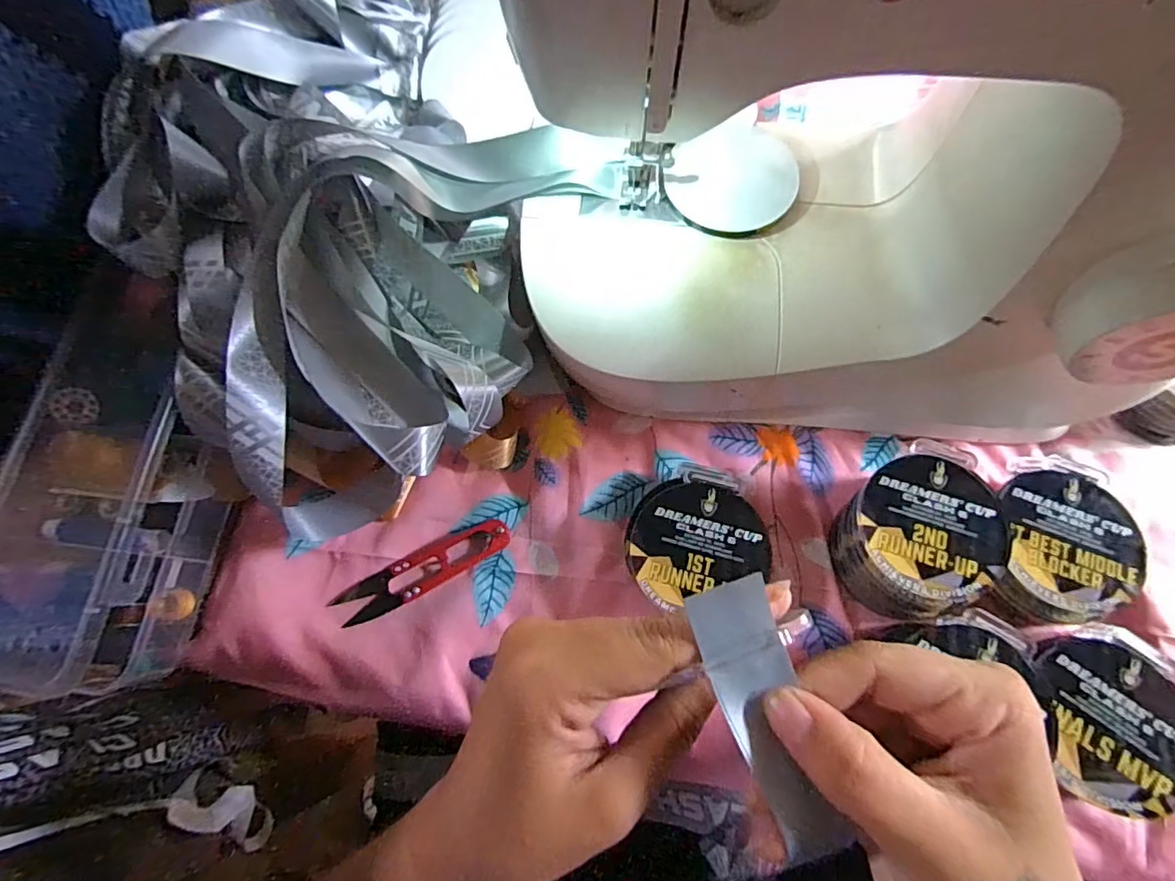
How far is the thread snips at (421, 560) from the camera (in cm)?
32.7
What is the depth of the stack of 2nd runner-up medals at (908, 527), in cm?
31.3
